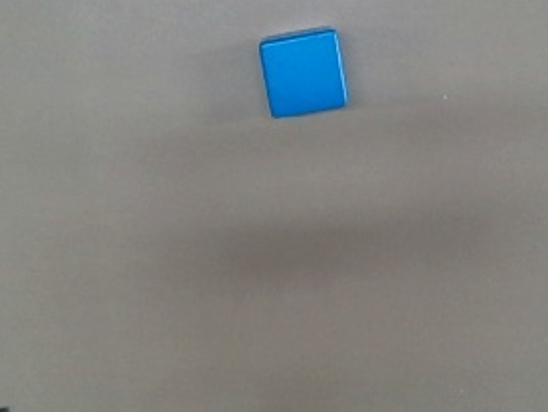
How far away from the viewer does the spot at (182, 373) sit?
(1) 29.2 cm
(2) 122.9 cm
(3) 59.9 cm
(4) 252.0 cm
(3) 59.9 cm
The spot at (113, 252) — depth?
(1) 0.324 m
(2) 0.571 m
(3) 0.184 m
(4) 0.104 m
(2) 0.571 m
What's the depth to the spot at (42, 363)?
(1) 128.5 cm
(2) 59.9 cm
(2) 59.9 cm
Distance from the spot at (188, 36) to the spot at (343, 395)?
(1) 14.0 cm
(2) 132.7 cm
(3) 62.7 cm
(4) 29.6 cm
(4) 29.6 cm
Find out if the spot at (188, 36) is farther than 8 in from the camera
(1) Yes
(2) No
(1) Yes
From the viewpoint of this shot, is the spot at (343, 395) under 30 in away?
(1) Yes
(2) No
(1) Yes
